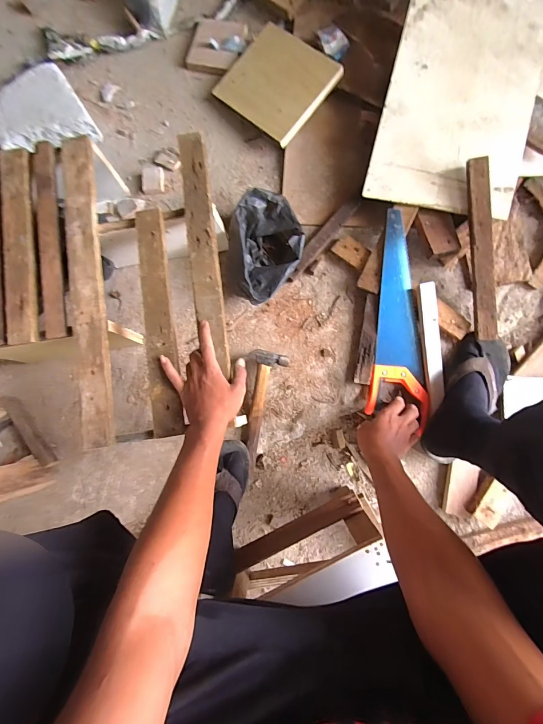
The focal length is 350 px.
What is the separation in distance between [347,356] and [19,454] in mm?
700

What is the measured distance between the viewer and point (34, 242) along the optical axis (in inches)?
23.95

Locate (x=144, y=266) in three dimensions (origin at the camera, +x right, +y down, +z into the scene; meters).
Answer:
(-0.210, -0.159, 0.577)

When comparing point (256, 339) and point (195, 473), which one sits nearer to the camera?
point (195, 473)

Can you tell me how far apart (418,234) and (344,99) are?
1.109ft

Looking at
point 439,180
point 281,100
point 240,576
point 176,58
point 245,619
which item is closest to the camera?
point 245,619

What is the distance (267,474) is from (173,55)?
99.3 centimetres

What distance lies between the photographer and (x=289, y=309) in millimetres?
731

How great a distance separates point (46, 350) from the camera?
59.5 centimetres

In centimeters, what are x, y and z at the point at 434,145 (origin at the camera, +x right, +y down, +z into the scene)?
(31.1, -41.4, 66.6)

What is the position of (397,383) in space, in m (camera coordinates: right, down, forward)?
(0.253, 0.043, 0.698)

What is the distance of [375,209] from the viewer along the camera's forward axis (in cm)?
71.8

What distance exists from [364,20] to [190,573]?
1079 millimetres

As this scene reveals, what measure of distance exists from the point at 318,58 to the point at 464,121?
1.094 feet

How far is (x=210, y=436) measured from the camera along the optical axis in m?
0.463

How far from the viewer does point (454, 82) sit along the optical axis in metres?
0.656

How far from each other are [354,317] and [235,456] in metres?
0.368

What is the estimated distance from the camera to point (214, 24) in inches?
32.33

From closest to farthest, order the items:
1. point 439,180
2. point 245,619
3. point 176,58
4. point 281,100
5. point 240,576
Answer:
point 245,619 → point 240,576 → point 439,180 → point 281,100 → point 176,58

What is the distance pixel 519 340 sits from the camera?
71.5 centimetres

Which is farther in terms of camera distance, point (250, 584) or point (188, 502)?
point (250, 584)

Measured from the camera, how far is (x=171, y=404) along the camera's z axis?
549 millimetres

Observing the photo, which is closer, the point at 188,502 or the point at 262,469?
the point at 188,502
